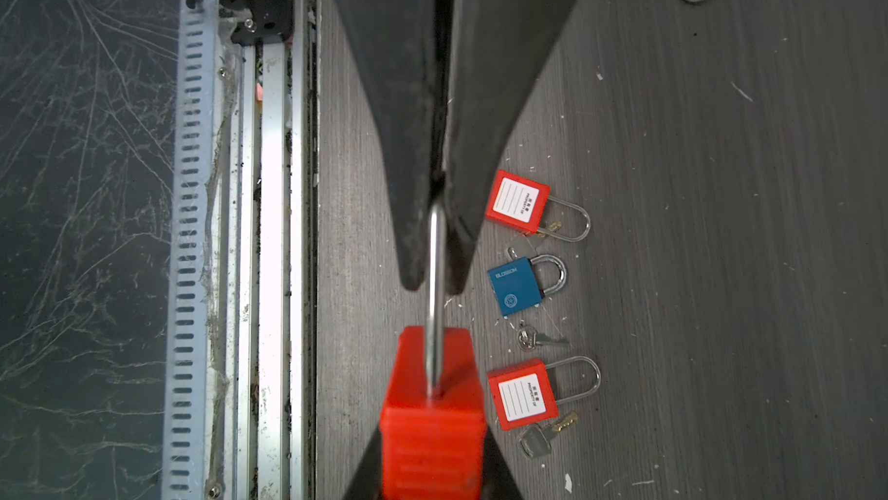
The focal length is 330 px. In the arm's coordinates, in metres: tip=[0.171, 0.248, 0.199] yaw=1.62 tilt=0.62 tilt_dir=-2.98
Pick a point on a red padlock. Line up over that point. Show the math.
Red padlock: at (433, 434)
Going straight down, the gripper lands at: (427, 431)
Offset right in the picture ~ 0.005 m
Offset up in the picture ~ 0.011 m
Picture right, in the arm's axes = (cos(yaw), sin(yaw)) = (cos(1.62), sin(1.62)) = (-0.049, 0.999)
Picture up, in the arm's axes = (-sin(yaw), cos(yaw)) = (-0.999, -0.049)
Move = offset right * picture right + offset up * picture up = 0.005 * (-0.049, 0.999) + 0.011 * (-0.999, -0.049) = (-0.011, 0.004) m
New position = tip + move = (0.171, 0.248) + (-0.011, 0.004) = (0.160, 0.252) m
Length of the move = sqrt((-0.011)**2 + 0.004**2) = 0.012 m
Lined up to begin with (within 0.02 m)? 0.012 < 0.02, so yes
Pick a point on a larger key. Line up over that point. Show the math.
Larger key: at (533, 442)
Going straight down, the gripper lands at: (427, 431)
Offset right in the picture ~ 0.070 m
Offset up in the picture ~ -0.075 m
Picture right, in the arm's axes = (cos(yaw), sin(yaw)) = (cos(1.62), sin(1.62)) = (-0.049, 0.999)
Picture up, in the arm's axes = (-sin(yaw), cos(yaw)) = (-0.999, -0.049)
Move = offset right * picture right + offset up * picture up = 0.070 * (-0.049, 0.999) + (-0.075) * (-0.999, -0.049) = (0.071, 0.074) m
New position = tip + move = (0.171, 0.248) + (0.071, 0.074) = (0.242, 0.322) m
Length of the move = sqrt(0.071**2 + 0.074**2) = 0.103 m
Lined up to begin with (within 0.02 m)? 0.103 >= 0.02, so no
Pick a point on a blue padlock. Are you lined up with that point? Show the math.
Blue padlock: at (515, 290)
Going straight down, the gripper lands at: (427, 431)
Offset right in the picture ~ 0.058 m
Offset up in the picture ~ 0.040 m
Picture right, in the arm's axes = (cos(yaw), sin(yaw)) = (cos(1.62), sin(1.62)) = (-0.049, 0.999)
Picture up, in the arm's axes = (-sin(yaw), cos(yaw)) = (-0.999, -0.049)
Move = offset right * picture right + offset up * picture up = 0.058 * (-0.049, 0.999) + 0.040 * (-0.999, -0.049) = (-0.043, 0.056) m
New position = tip + move = (0.171, 0.248) + (-0.043, 0.056) = (0.128, 0.304) m
Length of the move = sqrt((-0.043)**2 + 0.056**2) = 0.071 m
Lined up (within 0.02 m)? 0.071 >= 0.02, so no
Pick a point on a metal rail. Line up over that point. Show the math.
Metal rail: at (273, 252)
Going straight down, the gripper lands at: (427, 431)
Offset right in the picture ~ -0.158 m
Offset up in the picture ~ 0.075 m
Picture right, in the arm's axes = (cos(yaw), sin(yaw)) = (cos(1.62), sin(1.62)) = (-0.049, 0.999)
Picture up, in the arm's axes = (-sin(yaw), cos(yaw)) = (-0.999, -0.049)
Move = offset right * picture right + offset up * picture up = -0.158 * (-0.049, 0.999) + 0.075 * (-0.999, -0.049) = (-0.067, -0.162) m
New position = tip + move = (0.171, 0.248) + (-0.067, -0.162) = (0.104, 0.086) m
Length of the move = sqrt((-0.067)**2 + (-0.162)**2) = 0.175 m
Lined up to begin with (within 0.02 m)? 0.175 >= 0.02, so no
